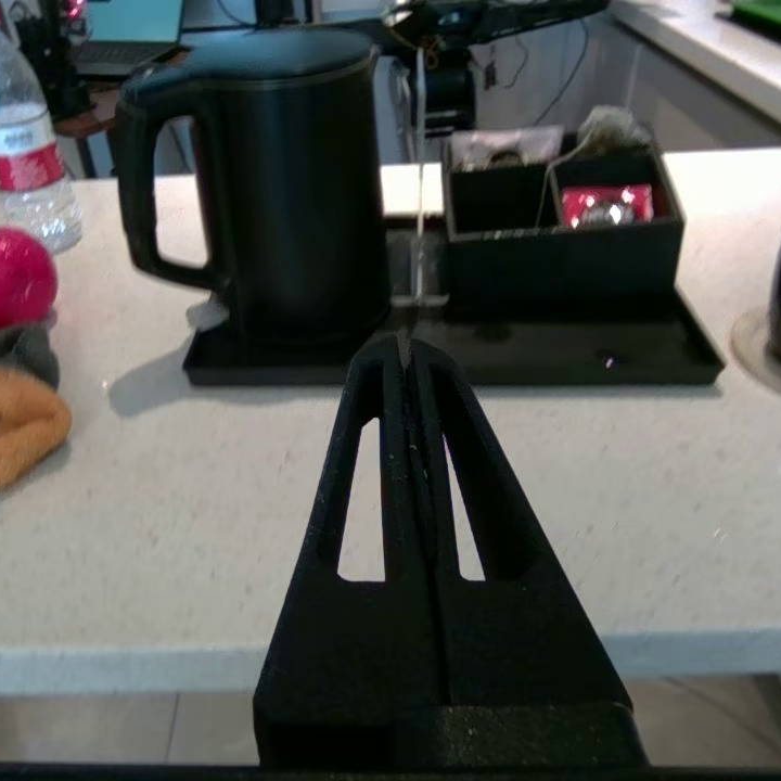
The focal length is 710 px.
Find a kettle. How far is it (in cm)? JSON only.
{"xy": [287, 184], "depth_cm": 45.1}
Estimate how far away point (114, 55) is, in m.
1.423
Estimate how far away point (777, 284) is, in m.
0.451
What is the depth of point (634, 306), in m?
0.527
